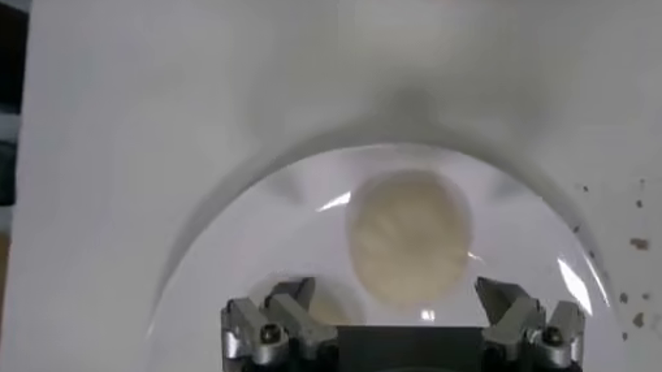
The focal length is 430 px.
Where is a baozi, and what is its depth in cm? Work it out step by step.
Position in the image: (410, 237)
Endpoints: (402, 170), (417, 303)
Size in the image = sqrt((417 - 402)^2 + (303 - 170)^2) = 134 px
Actual size: about 9.4 cm
Depth = focal length * actual size / size in the image = 430 * 9.4 / 134 = 30.2 cm
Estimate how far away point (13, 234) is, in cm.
28.6
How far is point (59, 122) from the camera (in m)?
0.29
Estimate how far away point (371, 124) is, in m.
0.31
